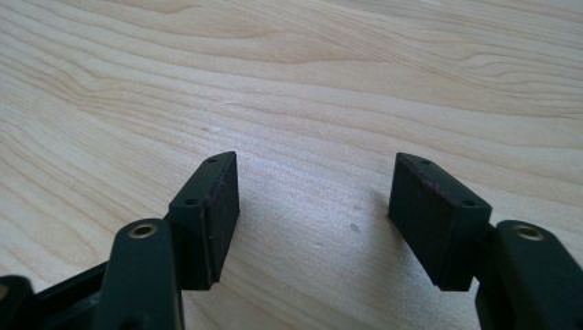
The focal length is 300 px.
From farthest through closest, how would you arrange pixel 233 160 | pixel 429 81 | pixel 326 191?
pixel 429 81
pixel 326 191
pixel 233 160

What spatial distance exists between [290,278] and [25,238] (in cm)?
9.3

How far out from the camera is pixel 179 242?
6.7 cm

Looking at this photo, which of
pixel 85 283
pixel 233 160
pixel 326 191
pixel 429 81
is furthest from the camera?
pixel 429 81

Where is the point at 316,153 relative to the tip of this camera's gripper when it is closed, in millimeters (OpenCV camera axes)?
(2, -11, 7)

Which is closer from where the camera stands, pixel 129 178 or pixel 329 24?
pixel 129 178

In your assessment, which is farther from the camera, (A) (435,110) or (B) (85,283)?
(A) (435,110)

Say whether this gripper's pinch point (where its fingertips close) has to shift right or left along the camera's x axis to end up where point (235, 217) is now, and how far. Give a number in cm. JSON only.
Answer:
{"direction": "left", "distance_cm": 2.6}

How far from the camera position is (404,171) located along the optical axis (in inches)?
3.27

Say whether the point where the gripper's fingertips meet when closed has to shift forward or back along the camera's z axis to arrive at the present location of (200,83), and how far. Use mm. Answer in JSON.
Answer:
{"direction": "forward", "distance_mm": 25}

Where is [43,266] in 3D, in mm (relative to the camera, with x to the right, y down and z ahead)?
(-82, 34, 98)

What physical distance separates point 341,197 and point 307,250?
0.024 meters

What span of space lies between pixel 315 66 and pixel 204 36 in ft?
0.198

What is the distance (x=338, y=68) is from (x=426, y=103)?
4.3cm

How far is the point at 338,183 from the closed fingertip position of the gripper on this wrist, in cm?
0.9

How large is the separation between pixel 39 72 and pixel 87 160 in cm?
6.2

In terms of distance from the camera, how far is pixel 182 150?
0.120 metres

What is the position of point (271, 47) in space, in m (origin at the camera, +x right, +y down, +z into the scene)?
(-0.010, -0.059, 0.149)

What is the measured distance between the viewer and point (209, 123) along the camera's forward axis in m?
0.126

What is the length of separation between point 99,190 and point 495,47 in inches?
7.58

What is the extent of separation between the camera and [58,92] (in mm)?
135

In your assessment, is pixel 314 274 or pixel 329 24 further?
pixel 329 24

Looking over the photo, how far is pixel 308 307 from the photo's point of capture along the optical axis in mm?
93

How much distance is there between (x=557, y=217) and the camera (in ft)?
0.352

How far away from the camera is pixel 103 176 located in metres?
0.114

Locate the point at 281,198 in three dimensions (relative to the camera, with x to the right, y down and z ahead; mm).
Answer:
(-4, 13, 110)

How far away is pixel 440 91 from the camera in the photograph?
136 mm
